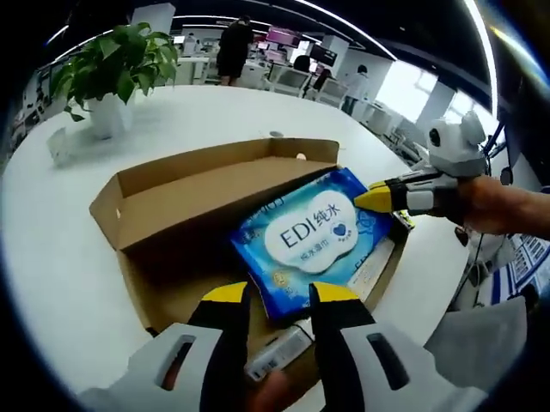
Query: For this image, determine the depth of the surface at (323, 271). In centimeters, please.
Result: 16.4cm
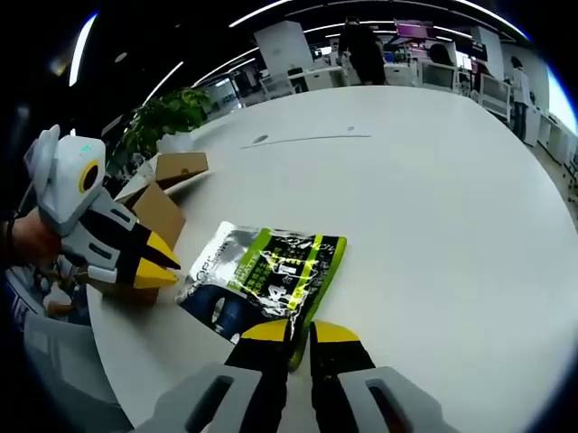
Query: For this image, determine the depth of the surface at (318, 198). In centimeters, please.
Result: 21.6cm
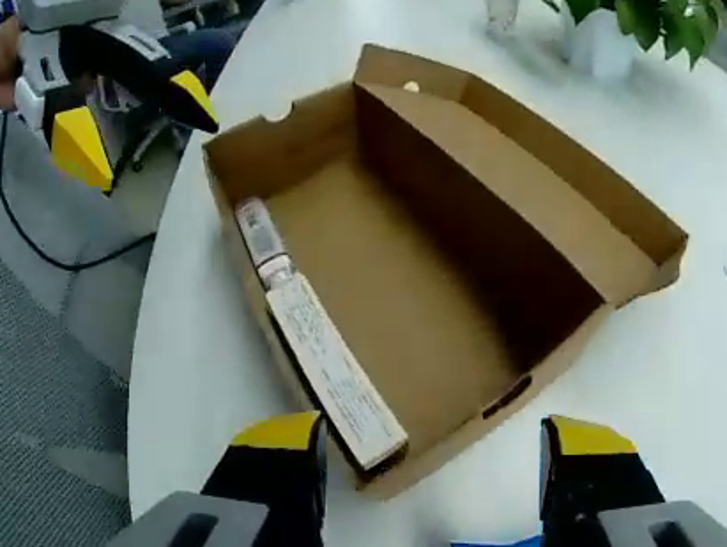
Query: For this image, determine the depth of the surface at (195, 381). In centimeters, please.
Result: 26.4cm
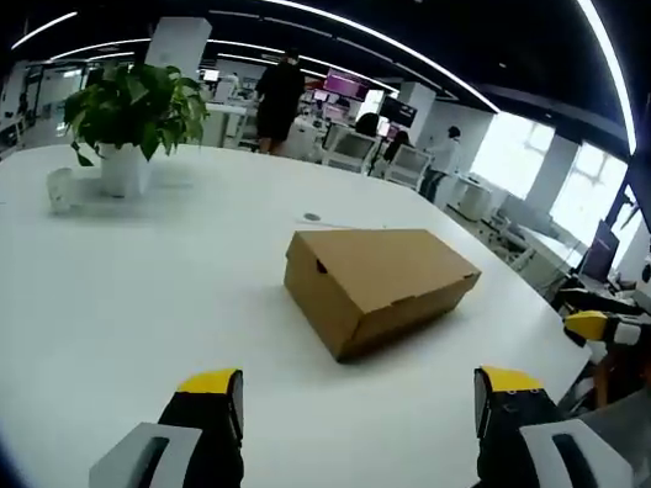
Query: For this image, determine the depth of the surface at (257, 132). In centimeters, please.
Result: 275.1cm
